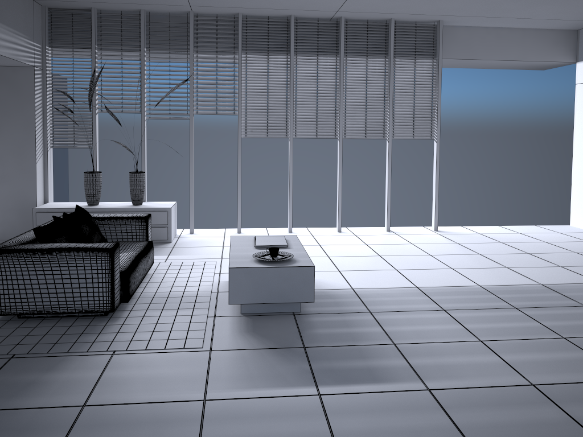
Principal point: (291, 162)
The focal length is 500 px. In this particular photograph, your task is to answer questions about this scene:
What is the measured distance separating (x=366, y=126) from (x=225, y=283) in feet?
11.6

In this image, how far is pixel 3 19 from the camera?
554 cm

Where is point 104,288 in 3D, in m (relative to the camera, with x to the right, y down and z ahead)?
(-1.36, 0.91, 3.65)

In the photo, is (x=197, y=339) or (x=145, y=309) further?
(x=145, y=309)

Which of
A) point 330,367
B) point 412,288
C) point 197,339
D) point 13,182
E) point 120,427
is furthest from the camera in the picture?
point 13,182

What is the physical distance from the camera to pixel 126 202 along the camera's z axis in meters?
6.76

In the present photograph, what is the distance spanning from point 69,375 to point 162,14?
5.34 meters

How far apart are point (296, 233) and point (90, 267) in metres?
3.77

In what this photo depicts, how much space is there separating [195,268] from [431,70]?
447 centimetres

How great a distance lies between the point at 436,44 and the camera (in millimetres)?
7297

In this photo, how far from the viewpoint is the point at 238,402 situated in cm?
259

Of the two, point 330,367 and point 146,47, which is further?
point 146,47

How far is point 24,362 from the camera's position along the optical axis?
9.90 ft

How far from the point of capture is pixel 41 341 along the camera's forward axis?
3.32m

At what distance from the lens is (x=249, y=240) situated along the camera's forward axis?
4.72 meters

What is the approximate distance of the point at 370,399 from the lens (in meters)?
2.63

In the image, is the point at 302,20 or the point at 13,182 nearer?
the point at 13,182

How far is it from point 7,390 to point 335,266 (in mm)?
3310

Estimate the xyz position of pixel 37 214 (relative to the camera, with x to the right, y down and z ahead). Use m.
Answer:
(-3.12, 0.63, 6.17)

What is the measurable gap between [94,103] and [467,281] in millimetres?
5126

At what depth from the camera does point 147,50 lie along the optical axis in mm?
7117

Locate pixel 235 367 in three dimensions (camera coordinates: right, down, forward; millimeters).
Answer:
(-329, 1215, 2971)

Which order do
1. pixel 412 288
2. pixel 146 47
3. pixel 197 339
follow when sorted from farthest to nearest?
pixel 146 47 → pixel 412 288 → pixel 197 339
